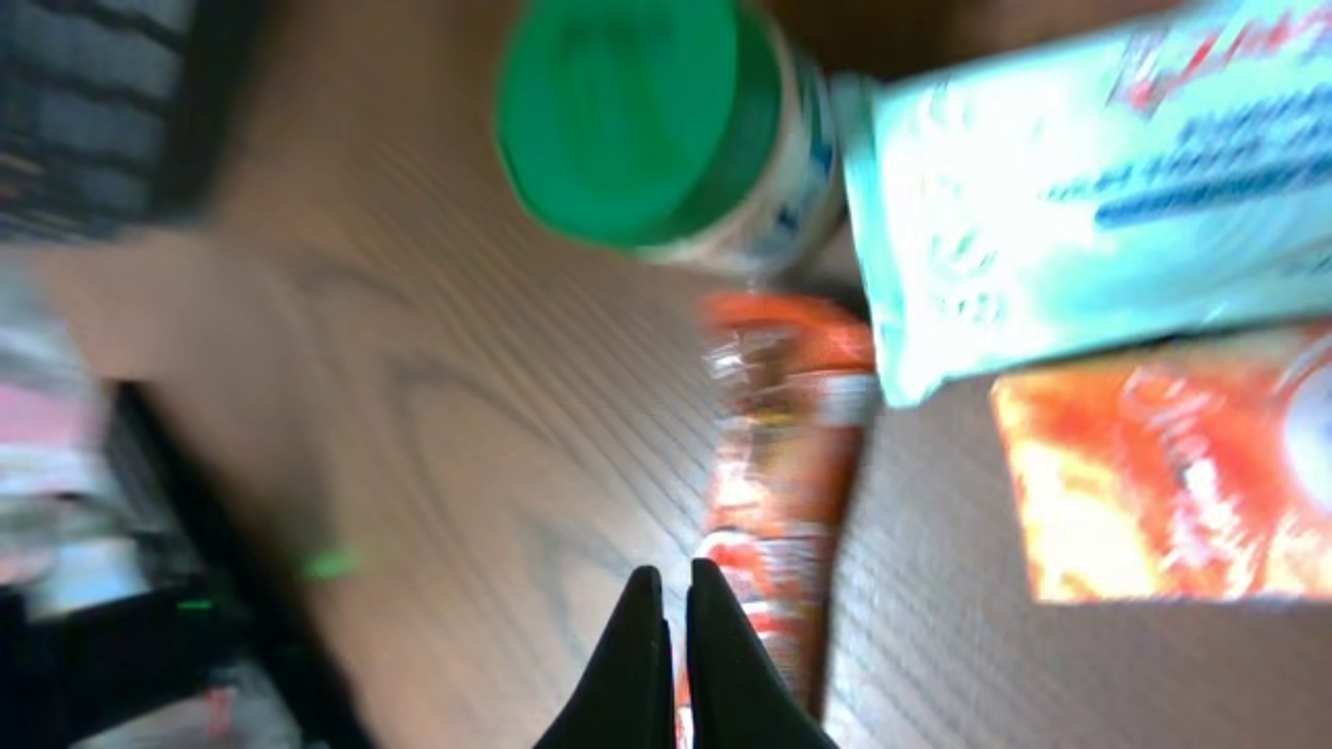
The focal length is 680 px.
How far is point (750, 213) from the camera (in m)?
0.16
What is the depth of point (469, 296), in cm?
28.7
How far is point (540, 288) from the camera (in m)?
0.27
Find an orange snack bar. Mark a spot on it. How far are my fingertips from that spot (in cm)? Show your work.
Where the fingertips would meet: pixel (658, 619), depth: about 9.5 cm
Orange snack bar: pixel (1168, 437), depth: about 13.7 cm
Ahead = object depth - fingertip depth = 13.7 - 9.5 = 4.2 cm
Right of the fingertips: about 10.4 cm
Down from the fingertips: about -2.1 cm
Total distance = sqrt(ahead^2 + right^2 + down^2) = sqrt(4.2^2 + 10.4^2 + (-2.1)^2) = 11.4 cm
